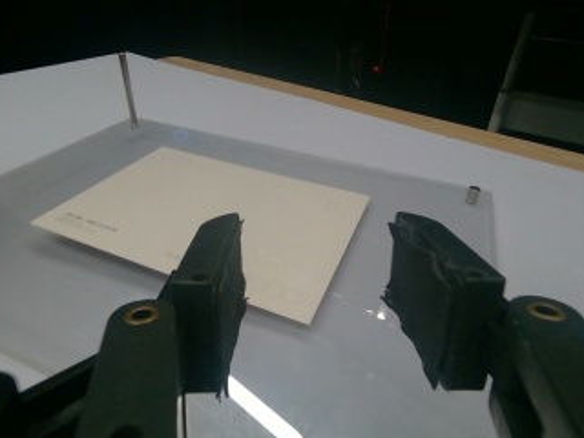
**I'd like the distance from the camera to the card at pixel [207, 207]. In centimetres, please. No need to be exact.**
28 centimetres

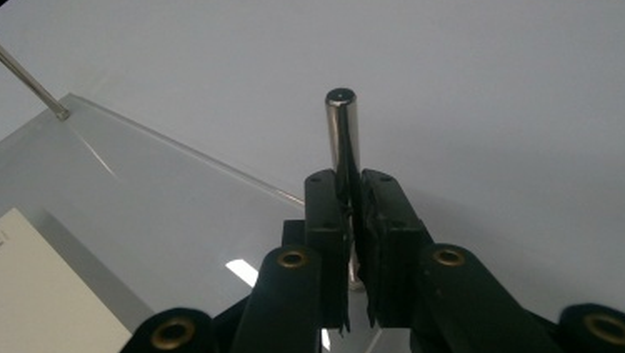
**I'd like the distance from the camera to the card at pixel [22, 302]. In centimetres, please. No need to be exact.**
16 centimetres

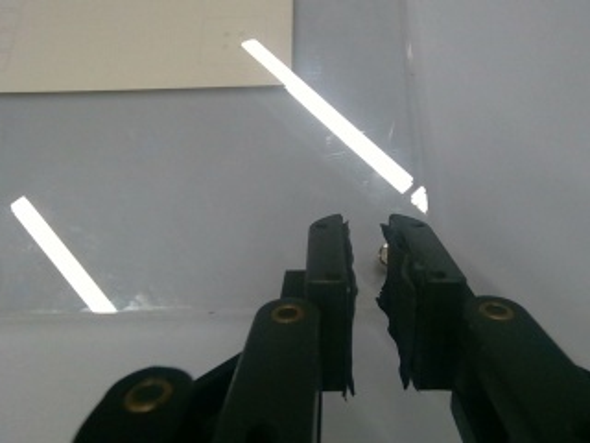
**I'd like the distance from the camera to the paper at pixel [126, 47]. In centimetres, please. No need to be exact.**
17 centimetres

